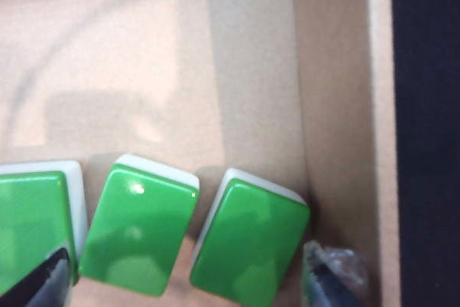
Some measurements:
side shift to align with the box at x=203, y=55:
2mm to the right
jaw tips to the box at x=203, y=55 forward along the approach axis:
69mm
TCP vertical move in camera frame for the box at x=203, y=55:
up
